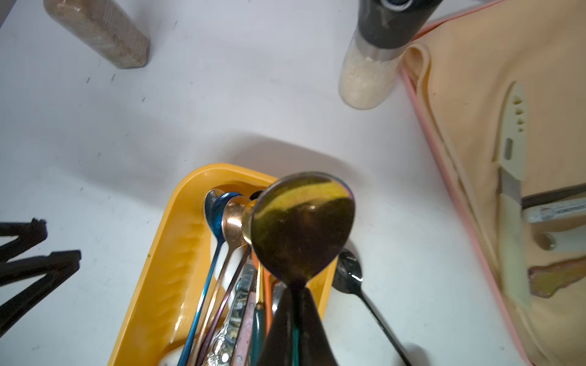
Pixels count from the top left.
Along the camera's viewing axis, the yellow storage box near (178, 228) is 20.5 cm out.
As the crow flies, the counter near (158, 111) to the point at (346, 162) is 26.2 cm.
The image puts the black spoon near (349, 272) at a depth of 22.7 cm.
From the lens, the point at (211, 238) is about 24.2 cm away.
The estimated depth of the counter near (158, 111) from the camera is 28.2 cm.
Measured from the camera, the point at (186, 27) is 30.1 cm away.
